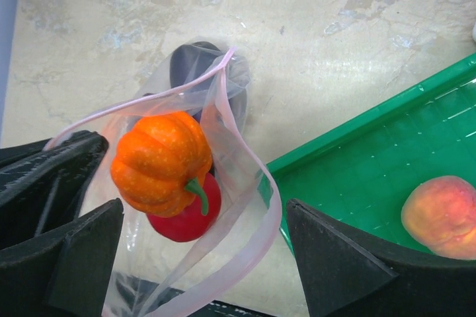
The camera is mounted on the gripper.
[request] The gripper must shift which way to line up with the bag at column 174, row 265, left or right?
[reply] Left.
[request] Are the gripper fingertips closer than 15 cm to the peach?
[reply] No.
[request] how far r the fingers from the red tomato
(Unit: centimeters)
[reply] ~10.4 cm.
[request] How far should the hand move laterally to line up with the tray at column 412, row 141, in centimeters?
[reply] 23.4 cm right.
[request] After going 20 cm forward, am I still short of the bag?
[reply] No.
[request] From the tips of the fingers, how far forward along the approach axis is the tray, in centimeters?
[reply] ~15.6 cm.
